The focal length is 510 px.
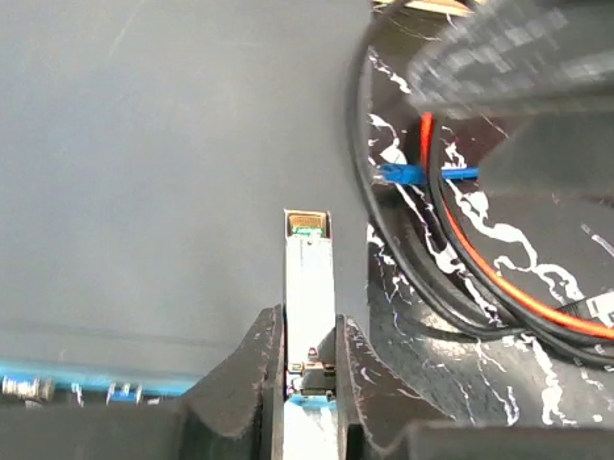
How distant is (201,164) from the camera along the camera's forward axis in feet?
0.874

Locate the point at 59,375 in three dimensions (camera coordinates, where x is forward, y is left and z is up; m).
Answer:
(0.213, 0.103, -0.061)

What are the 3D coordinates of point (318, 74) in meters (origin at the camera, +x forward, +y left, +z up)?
(0.304, -0.007, 0.090)

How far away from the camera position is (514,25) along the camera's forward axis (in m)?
0.122

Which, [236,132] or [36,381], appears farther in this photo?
[236,132]

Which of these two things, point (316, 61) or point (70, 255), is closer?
point (70, 255)

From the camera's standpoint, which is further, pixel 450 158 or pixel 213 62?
pixel 450 158

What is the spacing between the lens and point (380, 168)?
30.5 centimetres

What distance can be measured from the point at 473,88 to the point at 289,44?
20.6cm

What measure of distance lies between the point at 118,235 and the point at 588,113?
0.204 m

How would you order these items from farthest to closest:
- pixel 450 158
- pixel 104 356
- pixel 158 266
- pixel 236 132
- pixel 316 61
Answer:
1. pixel 450 158
2. pixel 316 61
3. pixel 236 132
4. pixel 158 266
5. pixel 104 356

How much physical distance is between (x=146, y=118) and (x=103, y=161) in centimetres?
3.3

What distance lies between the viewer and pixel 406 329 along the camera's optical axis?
29.1 cm

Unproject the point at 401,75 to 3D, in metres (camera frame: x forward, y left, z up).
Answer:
(0.373, -0.068, 0.110)

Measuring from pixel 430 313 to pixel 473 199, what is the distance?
88 millimetres

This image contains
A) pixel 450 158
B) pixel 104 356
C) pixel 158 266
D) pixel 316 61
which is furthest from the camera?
pixel 450 158

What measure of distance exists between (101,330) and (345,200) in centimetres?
13.3

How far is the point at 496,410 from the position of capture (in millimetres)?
278

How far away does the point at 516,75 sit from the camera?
0.120m

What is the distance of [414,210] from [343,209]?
0.076 m

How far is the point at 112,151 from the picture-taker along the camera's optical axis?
0.262 metres

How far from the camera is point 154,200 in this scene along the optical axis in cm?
25.4

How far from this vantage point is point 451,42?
13.1cm
